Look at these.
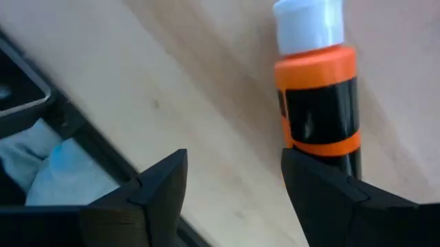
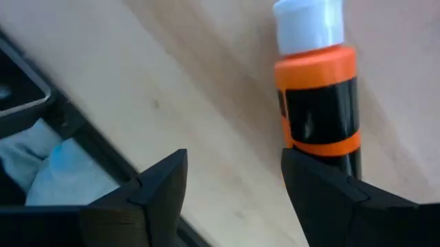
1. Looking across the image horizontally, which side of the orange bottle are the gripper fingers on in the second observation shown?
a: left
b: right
a
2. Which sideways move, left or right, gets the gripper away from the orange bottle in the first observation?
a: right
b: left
b
